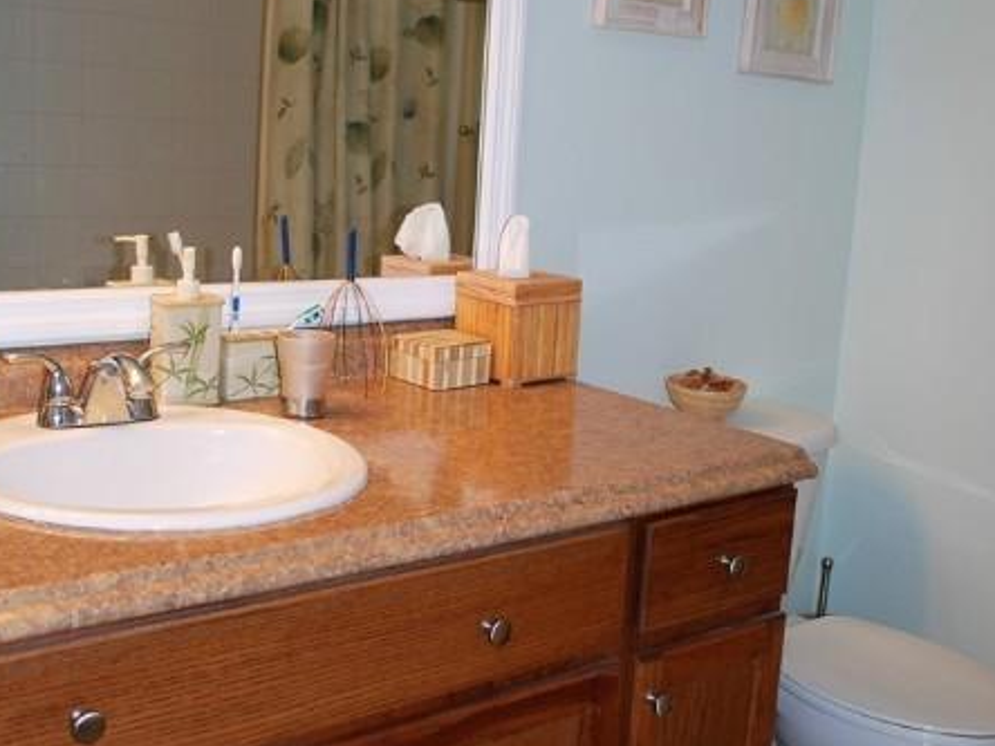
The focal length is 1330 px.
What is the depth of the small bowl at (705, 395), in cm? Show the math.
Edges: (664, 383), (745, 397)
Actual size ~ 14.7 cm
Size in the image = sqrt((745 - 664)**2 + (397 - 383)**2) = 82 px
Depth = focal length * actual size / size in the image = 1330 * 14.7 / 82 = 238.4 cm
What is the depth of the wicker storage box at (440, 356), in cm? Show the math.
Edges: (388, 360), (491, 360)
Actual size ~ 15.4 cm
Size in the image = 491 - 388 = 103 px
Depth = focal length * actual size / size in the image = 1330 * 15.4 / 103 = 198.9 cm
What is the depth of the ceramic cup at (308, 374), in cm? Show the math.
Edges: (304, 329), (309, 420)
Actual size ~ 12.0 cm
Size in the image = sqrt((309 - 304)**2 + (420 - 329)**2) = 91 px
Depth = focal length * actual size / size in the image = 1330 * 12.0 / 91 = 175.4 cm
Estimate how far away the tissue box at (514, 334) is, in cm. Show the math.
Edges: (454, 324), (581, 324)
Actual size ~ 19.4 cm
Size in the image = 581 - 454 = 127 px
Depth = focal length * actual size / size in the image = 1330 * 19.4 / 127 = 203.2 cm
